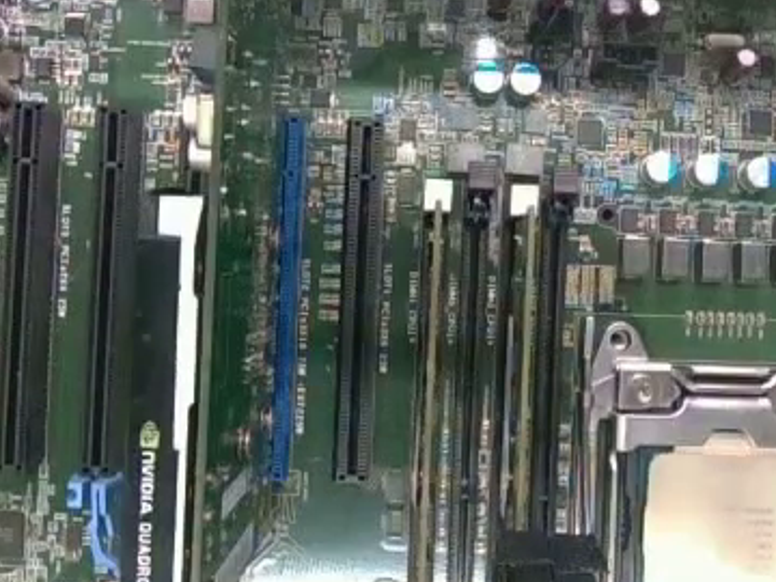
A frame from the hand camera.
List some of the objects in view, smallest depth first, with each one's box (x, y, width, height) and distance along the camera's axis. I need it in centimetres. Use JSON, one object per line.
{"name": "black expansion slot", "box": [84, 108, 60, 362], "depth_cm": 20.7}
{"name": "blue expansion slot", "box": [267, 116, 39, 369], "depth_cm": 21.1}
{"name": "cylindrical capacitor", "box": [507, 63, 34, 40], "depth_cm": 21.4}
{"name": "black expansion slot", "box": [334, 119, 50, 362], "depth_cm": 21.6}
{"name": "cylindrical capacitor", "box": [640, 149, 39, 41], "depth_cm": 21.6}
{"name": "cylindrical capacitor", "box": [737, 155, 39, 37], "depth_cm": 21.8}

